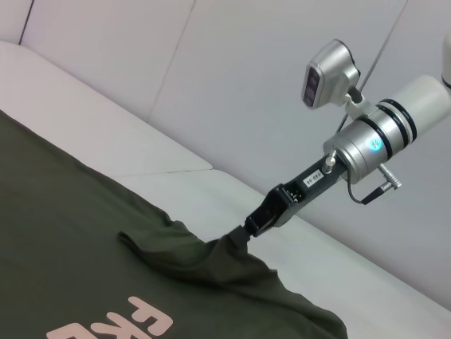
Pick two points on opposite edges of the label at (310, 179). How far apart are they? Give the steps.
Real size ≈ 2.2 cm
Edge pixels: (305, 184), (321, 172)
Size in the image = √((321 − 305)² + (184 − 172)²) = 20 px
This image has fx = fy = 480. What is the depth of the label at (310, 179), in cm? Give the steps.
Distance from the camera = focal length × real size / size in the image = 480 × 2.2 / 20 = 52.8 cm
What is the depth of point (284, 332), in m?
0.50
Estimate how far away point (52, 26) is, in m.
1.11
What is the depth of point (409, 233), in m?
0.85
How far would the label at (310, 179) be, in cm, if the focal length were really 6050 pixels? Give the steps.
Distance from the camera = focal length × real size / size in the image = 6050 × 2.2 / 20 = 665.5 cm
